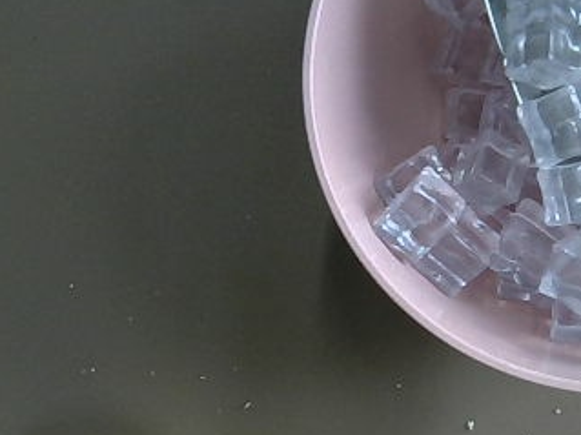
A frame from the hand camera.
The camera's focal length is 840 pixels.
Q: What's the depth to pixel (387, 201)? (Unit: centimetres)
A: About 31.1 centimetres
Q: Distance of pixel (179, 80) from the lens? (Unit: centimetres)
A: About 39.4 centimetres
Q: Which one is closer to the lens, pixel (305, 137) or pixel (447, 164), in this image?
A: Pixel (447, 164)
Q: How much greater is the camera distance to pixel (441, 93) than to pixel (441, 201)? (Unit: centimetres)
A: About 5.1 centimetres
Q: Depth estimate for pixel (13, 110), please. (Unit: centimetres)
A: About 41.2 centimetres
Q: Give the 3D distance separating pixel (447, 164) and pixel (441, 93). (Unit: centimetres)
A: About 3.9 centimetres
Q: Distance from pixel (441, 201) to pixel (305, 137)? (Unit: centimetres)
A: About 9.9 centimetres
